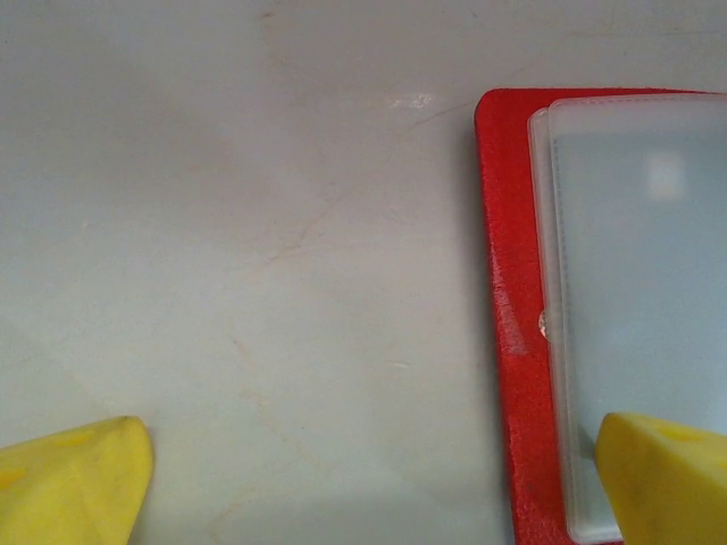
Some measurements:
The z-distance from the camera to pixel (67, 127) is 101 millimetres.
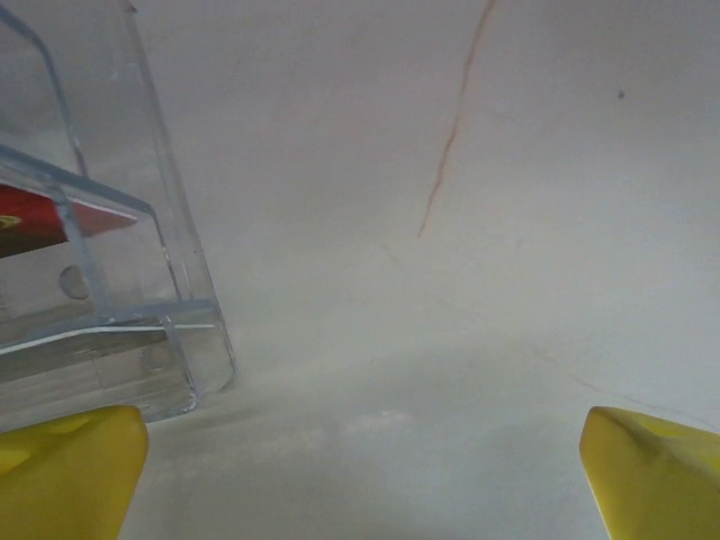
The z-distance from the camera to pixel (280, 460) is 123 millimetres.
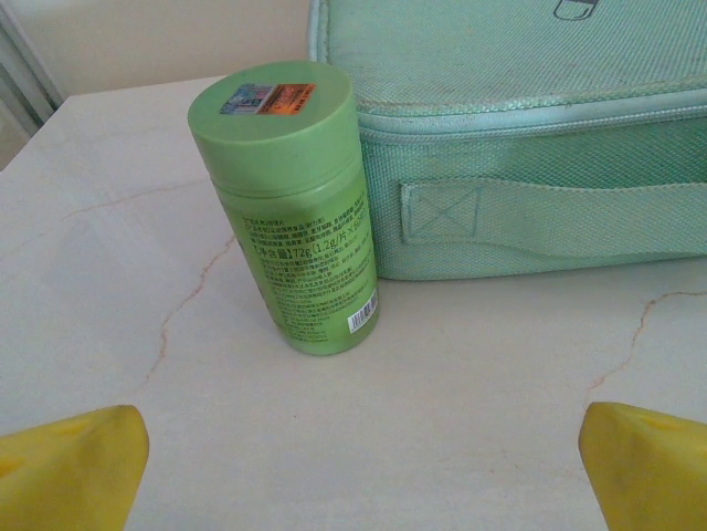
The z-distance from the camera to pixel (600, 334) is 179 millimetres.
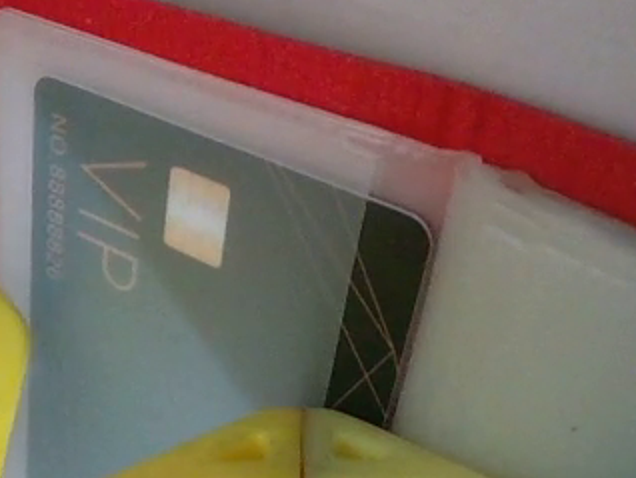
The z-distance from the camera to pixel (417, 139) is 76 millimetres.
